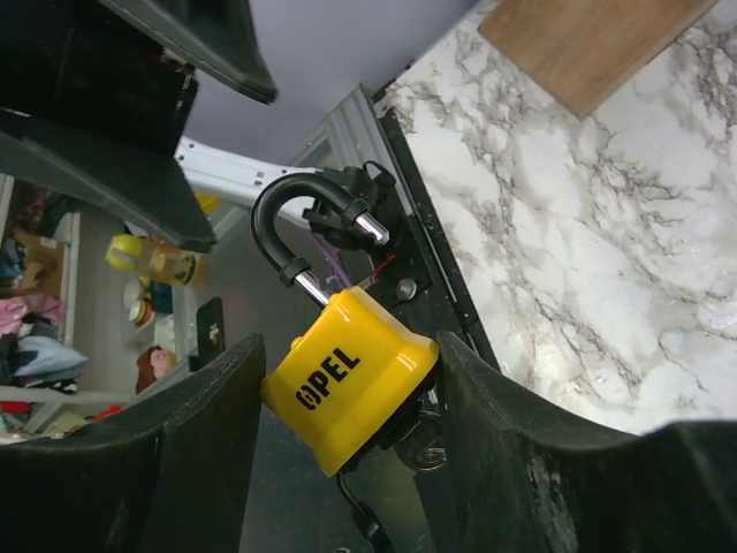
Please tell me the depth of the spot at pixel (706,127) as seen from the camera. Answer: around 16.5 in
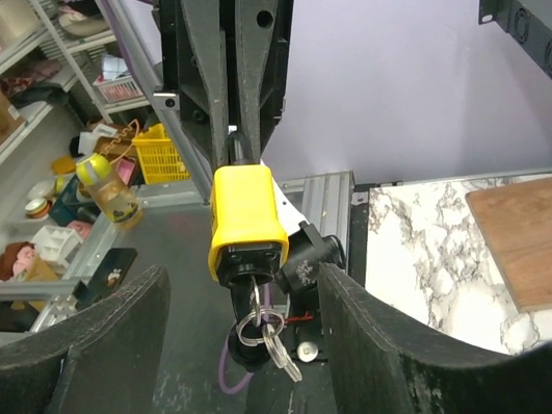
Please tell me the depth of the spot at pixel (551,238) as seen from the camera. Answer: around 22.8 in
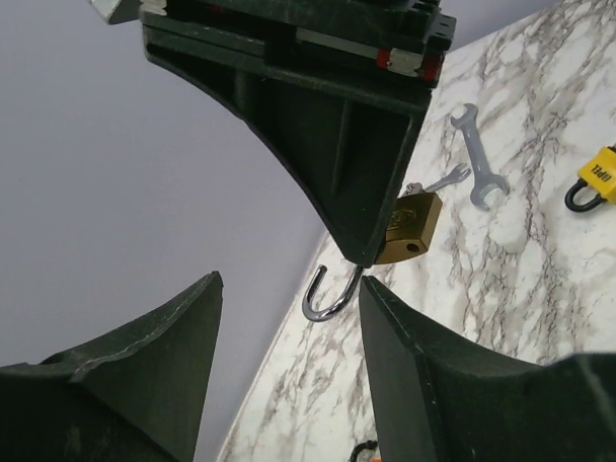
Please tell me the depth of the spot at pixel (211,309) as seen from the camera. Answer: around 5.2 in
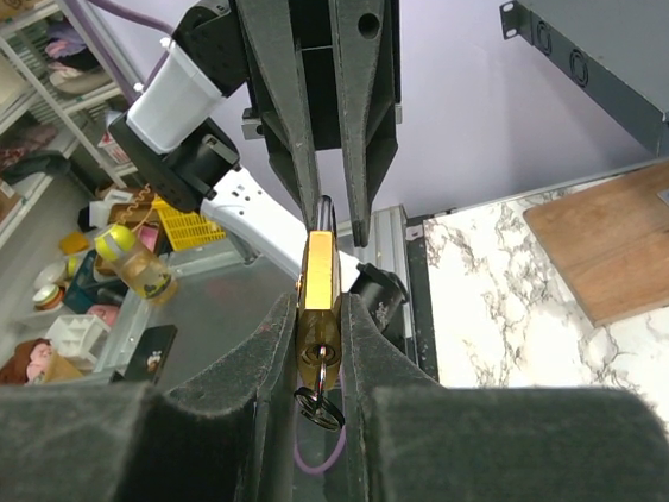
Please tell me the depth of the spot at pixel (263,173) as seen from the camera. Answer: around 31.2 in
